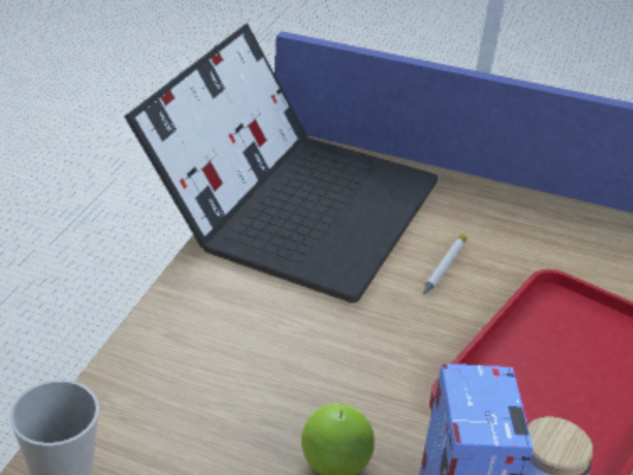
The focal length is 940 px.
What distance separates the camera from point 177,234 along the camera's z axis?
2.65 metres

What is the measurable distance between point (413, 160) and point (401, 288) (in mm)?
310

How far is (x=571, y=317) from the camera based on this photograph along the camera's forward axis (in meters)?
1.17

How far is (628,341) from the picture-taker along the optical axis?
3.760ft

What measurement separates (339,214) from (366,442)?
44.0cm

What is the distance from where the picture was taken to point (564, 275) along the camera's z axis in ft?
3.97

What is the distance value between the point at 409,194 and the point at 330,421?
505 mm

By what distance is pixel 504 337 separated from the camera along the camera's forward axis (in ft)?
3.72

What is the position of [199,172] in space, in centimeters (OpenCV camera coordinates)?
(-15.5, -8.6, 123.9)

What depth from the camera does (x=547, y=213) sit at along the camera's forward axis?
1358 millimetres

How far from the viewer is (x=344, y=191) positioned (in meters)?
1.34

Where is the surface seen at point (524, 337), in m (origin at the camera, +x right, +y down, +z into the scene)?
(0.245, 0.118, 1.137)

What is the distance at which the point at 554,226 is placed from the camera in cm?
133.2
